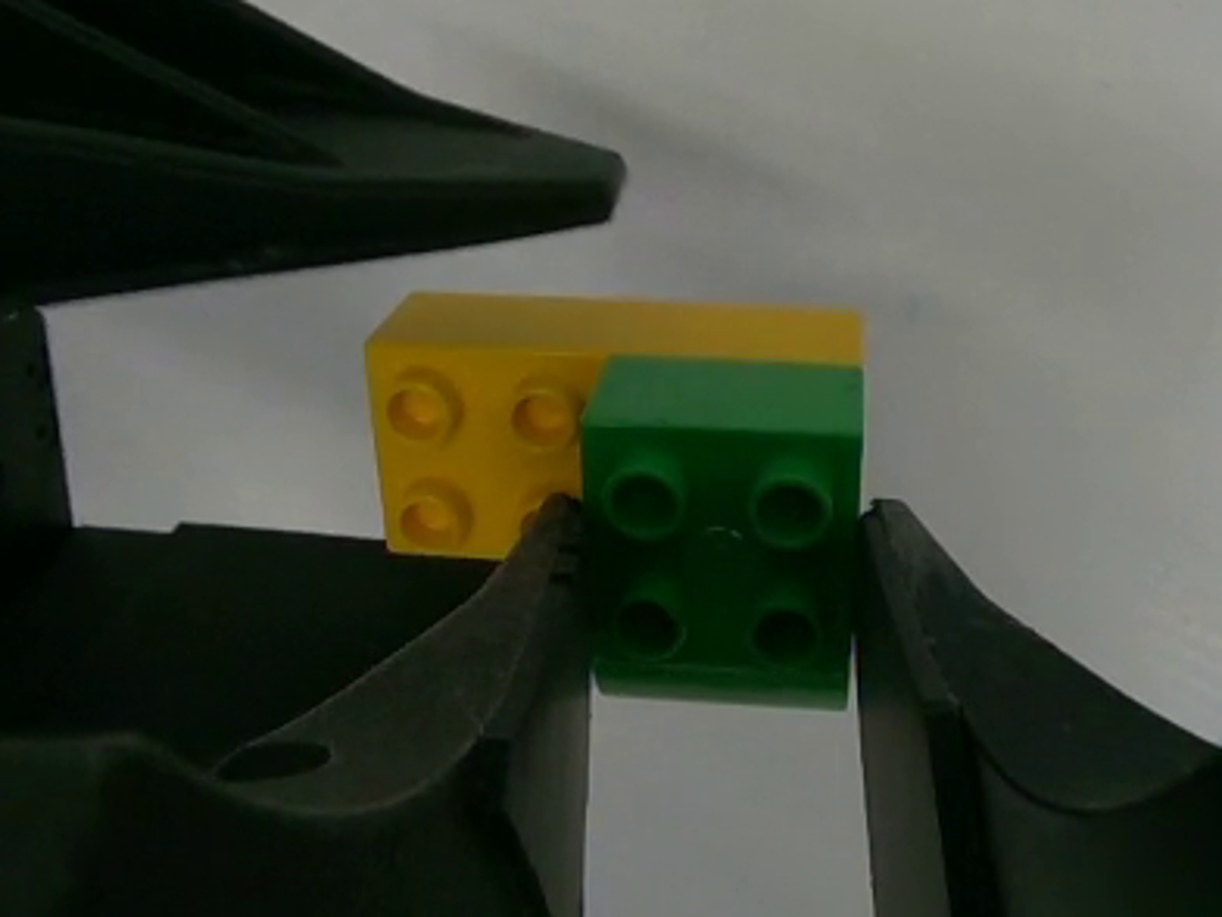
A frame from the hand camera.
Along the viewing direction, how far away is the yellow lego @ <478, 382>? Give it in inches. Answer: 5.9in
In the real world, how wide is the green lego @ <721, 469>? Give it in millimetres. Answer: 29mm
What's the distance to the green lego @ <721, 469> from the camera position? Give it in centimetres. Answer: 13.3cm
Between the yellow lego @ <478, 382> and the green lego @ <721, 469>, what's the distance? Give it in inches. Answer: 1.4in
